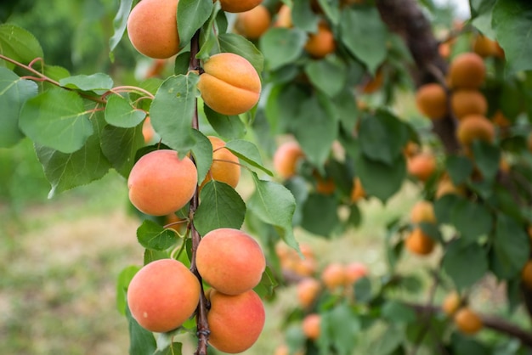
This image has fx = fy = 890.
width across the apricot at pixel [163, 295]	47 mm.
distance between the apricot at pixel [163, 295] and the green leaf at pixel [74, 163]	139 mm.
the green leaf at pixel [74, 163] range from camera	650 mm.
